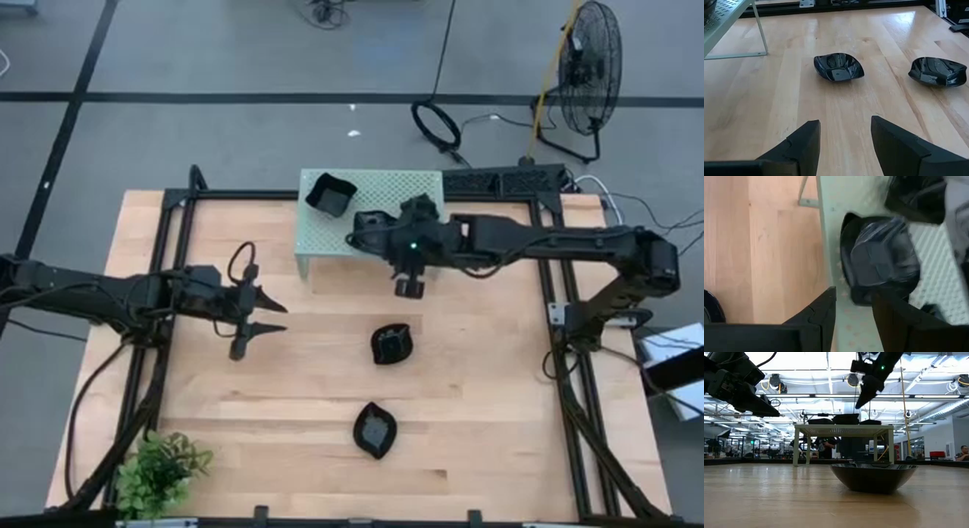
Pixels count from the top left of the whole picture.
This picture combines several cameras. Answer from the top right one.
The squarish plate at (x=838, y=66): how far in front of the fingers, along the direction the hand points? No need to be exact.
approximately 24 cm

To center the gripper on the wavy-edged plate at (x=937, y=71), go left or right?
right

Determine if the end effector, advanced 10 cm along its pointing direction, would still be short of the wavy-edged plate at (x=937, y=71). (Y/N)
Y

